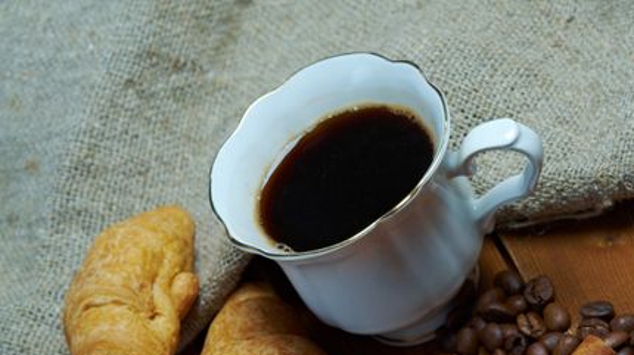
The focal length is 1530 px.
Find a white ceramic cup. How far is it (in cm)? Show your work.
Position in the image: (403, 239)
Opposite edges: (244, 115), (474, 265)
Size in pixels = sqrt((474 - 244)^2 + (265 - 115)^2) = 275 px
Actual size: about 9.2 cm
Depth = focal length * actual size / size in pixels = 1530 * 9.2 / 275 = 51.2 cm
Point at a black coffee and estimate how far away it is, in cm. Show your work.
Position in the image: (344, 177)
Opposite edges: (266, 230), (420, 124)
Size in pixels = sqrt((420 - 266)^2 + (230 - 124)^2) = 187 px
Actual size: about 6.3 cm
Depth = focal length * actual size / size in pixels = 1530 * 6.3 / 187 = 51.5 cm
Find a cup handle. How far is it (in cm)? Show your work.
Position in the image: (496, 142)
Opposite edges: (481, 229), (510, 120)
Size in pixels = sqrt((510 - 481)^2 + (229 - 120)^2) = 113 px
Actual size: about 3.6 cm
Depth = focal length * actual size / size in pixels = 1530 * 3.6 / 113 = 48.7 cm
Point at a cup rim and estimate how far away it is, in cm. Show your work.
Position in the image: (382, 217)
Opposite edges: (229, 237), (444, 99)
Size in pixels = sqrt((444 - 229)^2 + (237 - 99)^2) = 255 px
Actual size: about 8.1 cm
Depth = focal length * actual size / size in pixels = 1530 * 8.1 / 255 = 48.6 cm
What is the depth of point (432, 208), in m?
0.50
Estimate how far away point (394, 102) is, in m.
0.52
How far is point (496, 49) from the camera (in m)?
0.57
